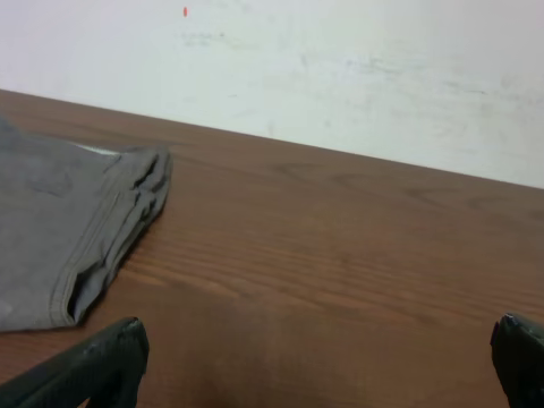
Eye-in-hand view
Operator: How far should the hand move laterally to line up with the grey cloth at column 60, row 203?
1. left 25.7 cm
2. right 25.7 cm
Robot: 1. left 25.7 cm
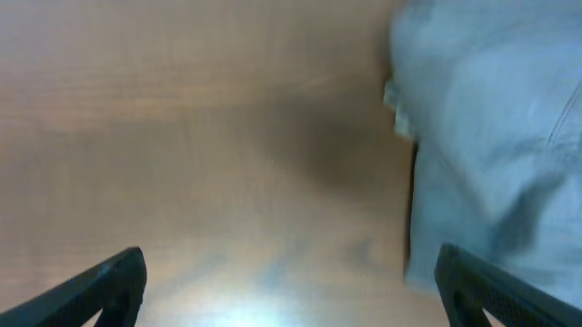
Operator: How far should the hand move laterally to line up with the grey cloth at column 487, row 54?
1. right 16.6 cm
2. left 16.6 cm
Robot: 1. right 16.6 cm
